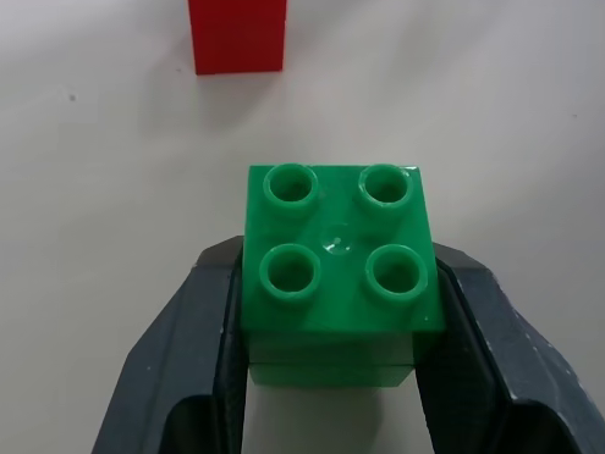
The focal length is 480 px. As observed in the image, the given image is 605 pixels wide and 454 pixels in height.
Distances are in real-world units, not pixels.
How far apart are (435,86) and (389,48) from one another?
2.4 centimetres

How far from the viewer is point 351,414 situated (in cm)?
9.4

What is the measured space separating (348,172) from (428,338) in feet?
0.098

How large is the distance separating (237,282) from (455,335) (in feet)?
0.107

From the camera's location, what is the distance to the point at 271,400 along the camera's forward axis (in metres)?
0.095

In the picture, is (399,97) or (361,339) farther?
(399,97)

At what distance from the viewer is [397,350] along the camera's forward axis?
0.251ft

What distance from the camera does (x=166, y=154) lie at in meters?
0.140

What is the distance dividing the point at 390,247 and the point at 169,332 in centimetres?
3.4

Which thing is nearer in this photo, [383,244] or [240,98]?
[383,244]

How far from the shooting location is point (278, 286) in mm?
74

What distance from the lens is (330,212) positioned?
0.258 feet

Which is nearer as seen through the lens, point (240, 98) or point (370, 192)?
point (370, 192)

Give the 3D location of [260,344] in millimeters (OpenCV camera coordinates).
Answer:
(-6, 18, 75)

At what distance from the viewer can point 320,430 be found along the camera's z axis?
0.092 metres

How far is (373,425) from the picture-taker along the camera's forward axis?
0.093 metres

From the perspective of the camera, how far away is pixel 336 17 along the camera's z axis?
18.1 cm

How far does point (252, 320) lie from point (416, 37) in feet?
0.469

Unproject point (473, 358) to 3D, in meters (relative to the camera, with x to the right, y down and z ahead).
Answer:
(0.022, 0.017, 0.063)

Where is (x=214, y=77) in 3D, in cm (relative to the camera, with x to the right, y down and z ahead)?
(-3.0, -5.0, 16.1)

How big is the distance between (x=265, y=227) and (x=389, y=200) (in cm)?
2.2
